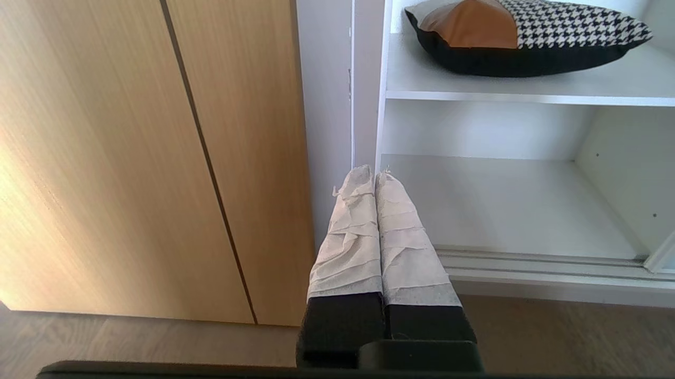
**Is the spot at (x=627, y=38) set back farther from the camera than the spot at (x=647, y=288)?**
no

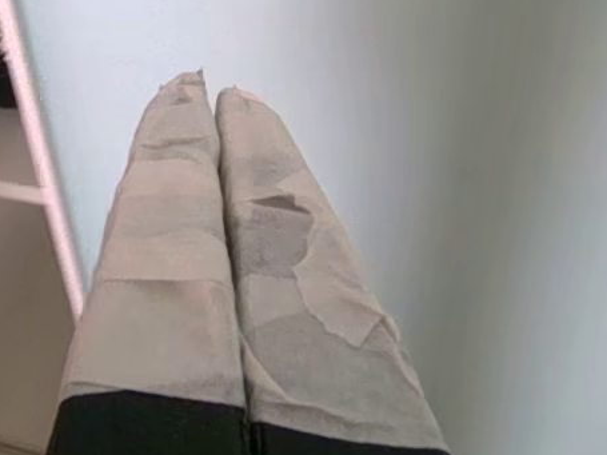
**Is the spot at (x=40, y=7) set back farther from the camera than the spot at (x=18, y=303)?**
no

